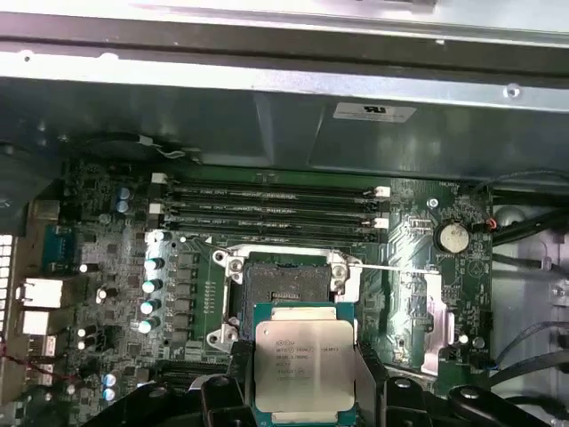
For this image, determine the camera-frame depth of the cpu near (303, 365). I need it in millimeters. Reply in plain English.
From where the picture was taken, the cpu near (303, 365) is about 150 millimeters away.

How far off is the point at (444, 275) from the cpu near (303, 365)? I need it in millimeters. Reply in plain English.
In the real scene, the cpu near (303, 365) and the point at (444, 275) are separated by 157 millimeters, point to point.

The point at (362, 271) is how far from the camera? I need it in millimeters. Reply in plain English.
The distance between the lens and the point at (362, 271) is 259 millimeters.

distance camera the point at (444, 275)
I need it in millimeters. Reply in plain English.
The estimated depth of the point at (444, 275) from the camera is 259 millimeters.

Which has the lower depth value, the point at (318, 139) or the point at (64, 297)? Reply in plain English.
Comparing the point at (318, 139) with the point at (64, 297), the nearer to the camera is the point at (318, 139).

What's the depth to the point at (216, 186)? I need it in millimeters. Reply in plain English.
In camera coordinates, the point at (216, 186) has a depth of 263 millimeters.

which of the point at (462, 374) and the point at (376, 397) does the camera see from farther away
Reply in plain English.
Of the pair the point at (462, 374) and the point at (376, 397), the one farther out is the point at (462, 374).

